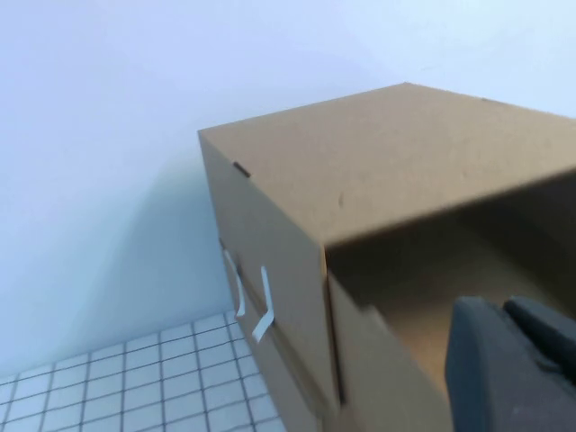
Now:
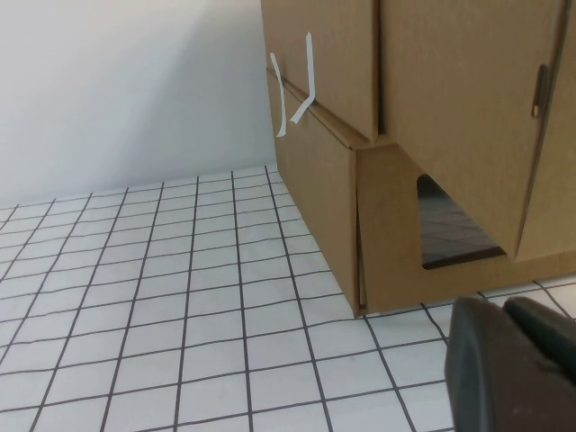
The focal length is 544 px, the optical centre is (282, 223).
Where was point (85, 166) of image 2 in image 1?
[46, 341]
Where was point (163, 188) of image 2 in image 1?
[125, 353]
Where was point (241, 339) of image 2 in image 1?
out of view
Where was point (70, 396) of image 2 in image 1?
out of view
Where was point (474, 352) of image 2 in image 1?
on the gripper
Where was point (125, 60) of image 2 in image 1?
[82, 245]
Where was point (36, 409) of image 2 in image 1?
out of view
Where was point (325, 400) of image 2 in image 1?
out of view
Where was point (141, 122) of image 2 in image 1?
[101, 295]
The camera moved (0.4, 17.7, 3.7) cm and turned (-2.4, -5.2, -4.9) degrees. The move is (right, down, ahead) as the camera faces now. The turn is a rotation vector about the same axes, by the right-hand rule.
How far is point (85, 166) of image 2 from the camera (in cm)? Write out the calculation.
Match in image 1: (46, 341)
Lens distortion: small
Corrected for the turn = (46, 341) rotated by (2.4, 5.2, 4.9) degrees = (96, 296)
Disparity in y = 296 - 166 = 130 px
Pixels from centre = 296 - 223 = 73 px
Depth = (focal length * move down - pixels from centre * move ahead) / disparity = (544 * 17.7 - 73 * 3.7) / 130 = (9628.8 - 270.1) / 130 = 9358.7 / 130 = 72.0 cm
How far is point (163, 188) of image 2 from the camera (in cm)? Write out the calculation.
Match in image 1: (125, 353)
Lens distortion: small
Corrected for the turn = (125, 353) rotated by (2.4, 5.2, 4.9) degrees = (169, 315)
Disparity in y = 315 - 188 = 127 px
Pixels from centre = 315 - 223 = 92 px
Depth = (focal length * move down - pixels from centre * move ahead) / disparity = (544 * 17.7 - 92 * 3.7) / 127 = (9628.8 - 340.4) / 127 = 9288.4 / 127 = 73.1 cm
